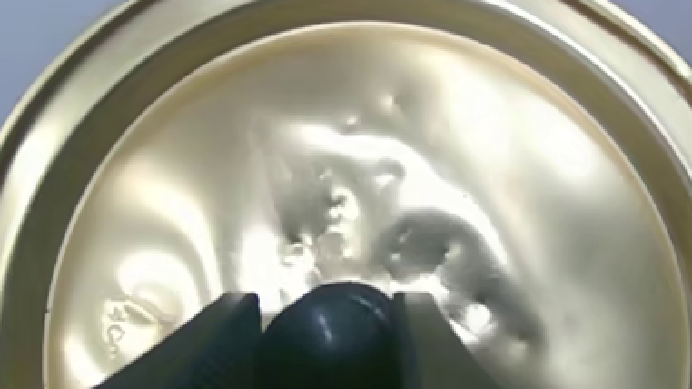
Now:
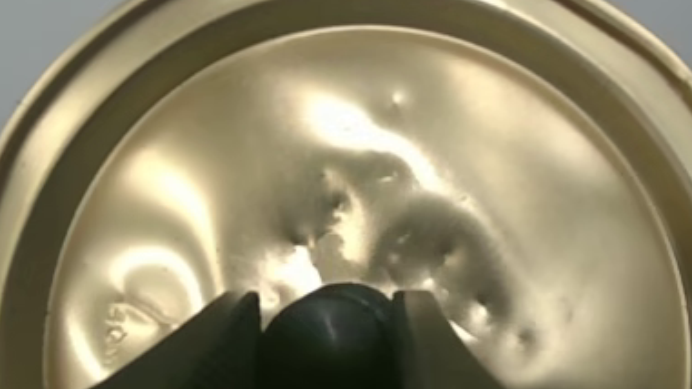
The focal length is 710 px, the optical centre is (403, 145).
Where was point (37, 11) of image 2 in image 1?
out of view
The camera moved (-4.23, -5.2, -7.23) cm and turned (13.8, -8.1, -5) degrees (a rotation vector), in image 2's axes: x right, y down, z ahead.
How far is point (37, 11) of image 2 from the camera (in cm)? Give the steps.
In image 1: out of view, so can't triangulate
Depth by eye ≈ 37.0 cm
